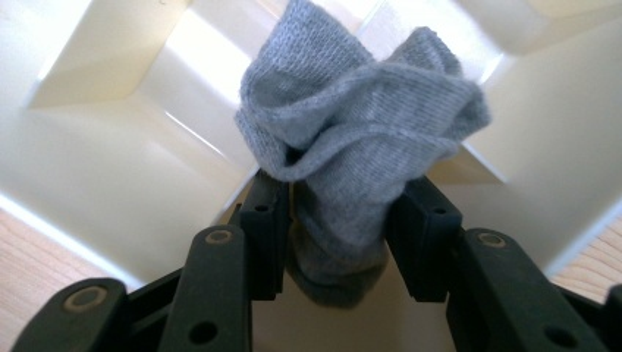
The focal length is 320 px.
Would you say the point at (207, 233) is behind the point at (399, 24), depth-wise, from the camera's view?
(A) Yes
(B) No
=> B
What's the range from the camera to the point at (57, 187)?
(A) 0.7 inches
(B) 0.4 inches
(C) 2.7 inches
(D) 1.4 inches
=> C
Give me the range from the camera to the point at (471, 16).
(A) 10.1 inches
(B) 21.4 inches
(C) 4.7 inches
=> C
